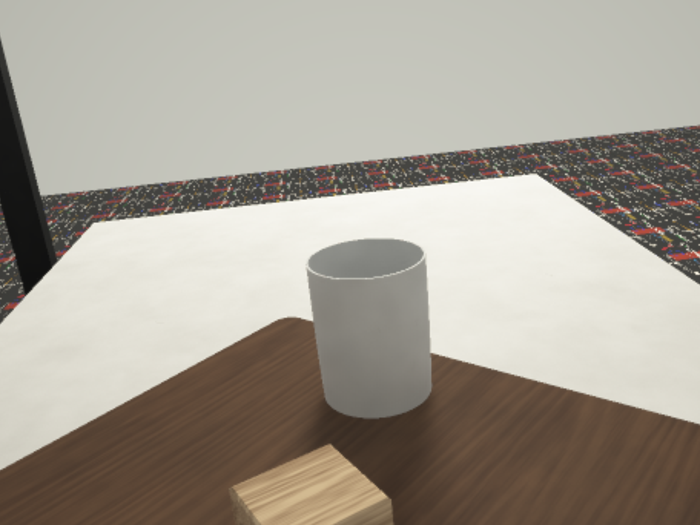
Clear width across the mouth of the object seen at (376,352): 7.2 cm
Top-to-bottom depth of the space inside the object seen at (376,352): 8.9 cm
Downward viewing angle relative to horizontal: 20 degrees
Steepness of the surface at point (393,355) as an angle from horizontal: 89 degrees
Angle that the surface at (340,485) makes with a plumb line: 90 degrees
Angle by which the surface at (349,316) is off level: 90 degrees
